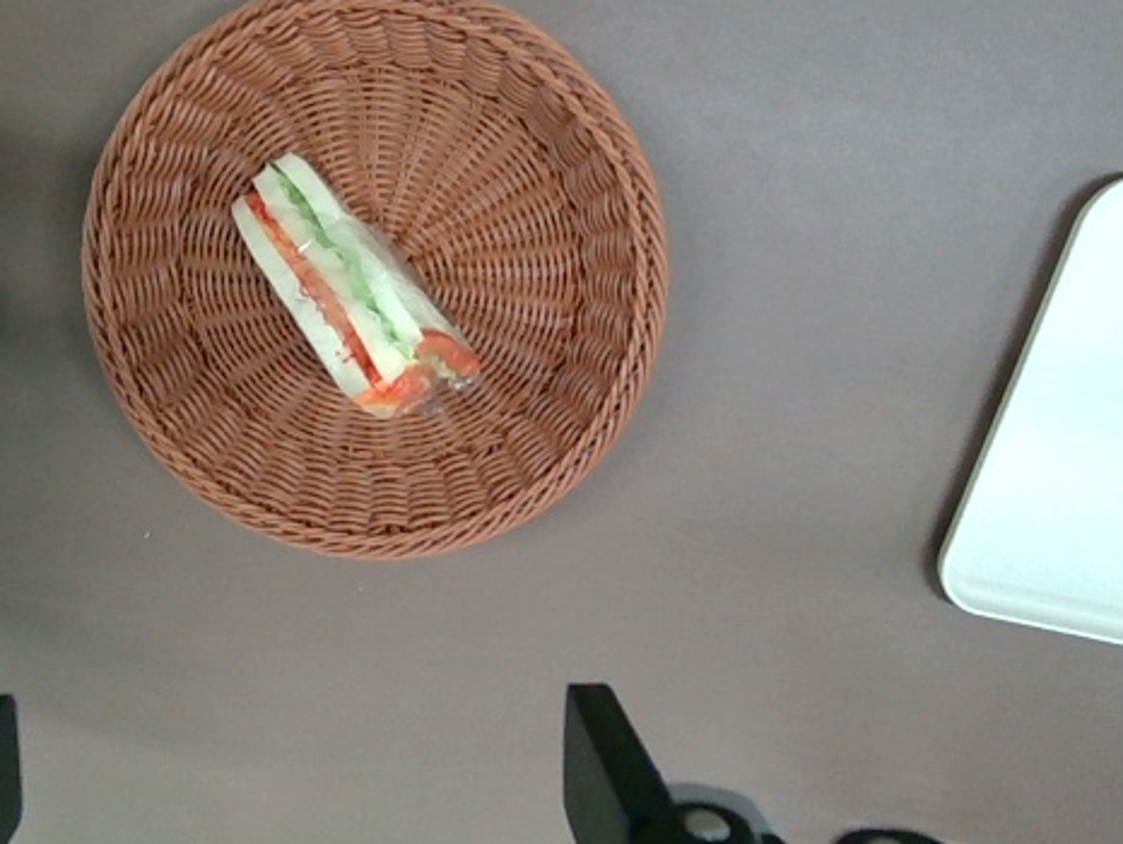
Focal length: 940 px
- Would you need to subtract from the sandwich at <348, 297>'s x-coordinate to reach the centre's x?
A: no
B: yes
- A
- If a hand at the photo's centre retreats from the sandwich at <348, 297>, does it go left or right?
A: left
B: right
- B
